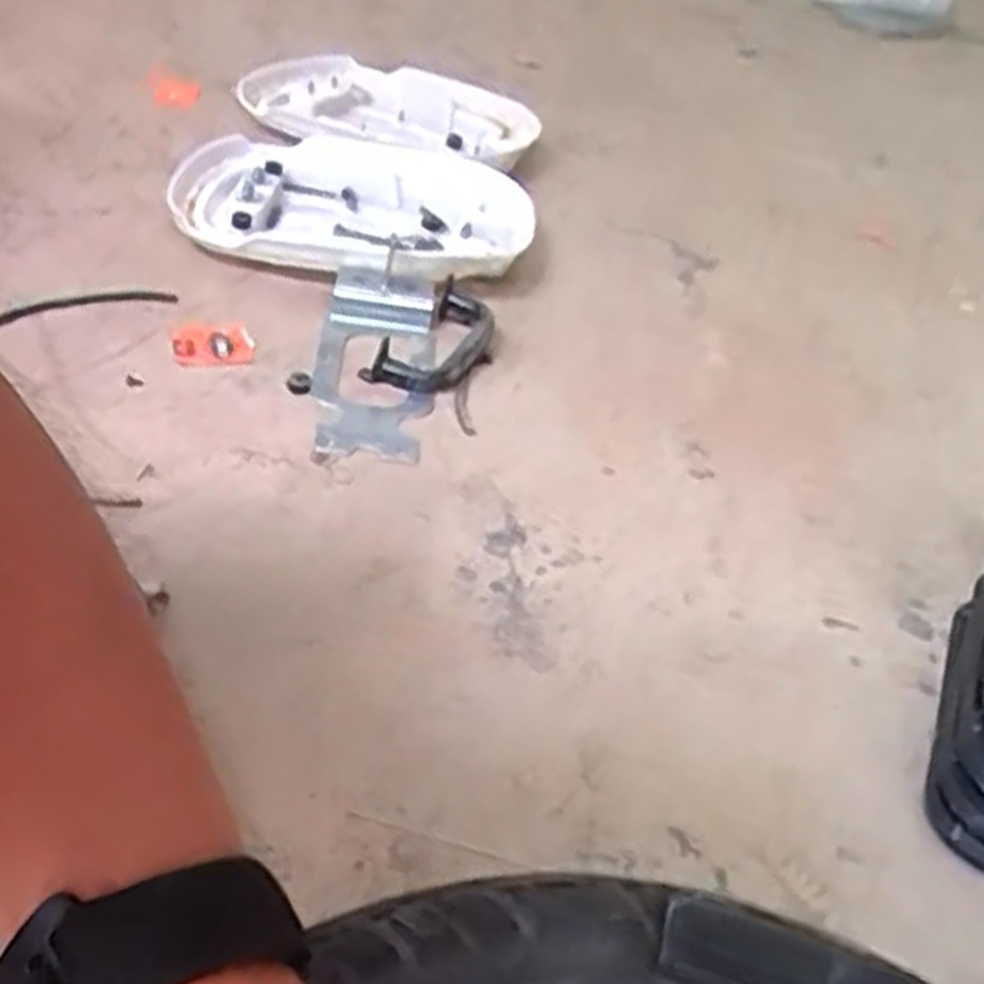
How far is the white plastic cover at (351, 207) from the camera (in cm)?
110.3
